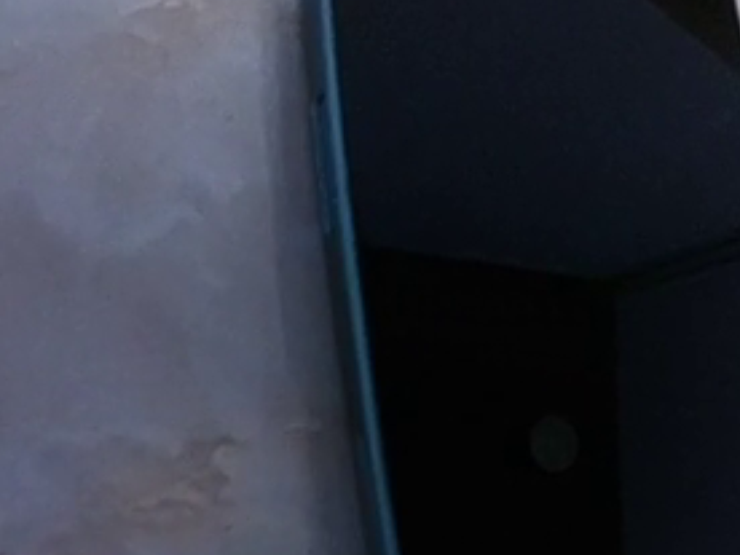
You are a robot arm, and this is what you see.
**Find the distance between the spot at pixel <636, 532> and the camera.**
0.115 m

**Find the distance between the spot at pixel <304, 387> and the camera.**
0.113 m

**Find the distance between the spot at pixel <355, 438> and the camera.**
0.114 m

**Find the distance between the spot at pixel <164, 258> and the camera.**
0.110 m

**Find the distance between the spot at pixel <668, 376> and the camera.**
0.121 m

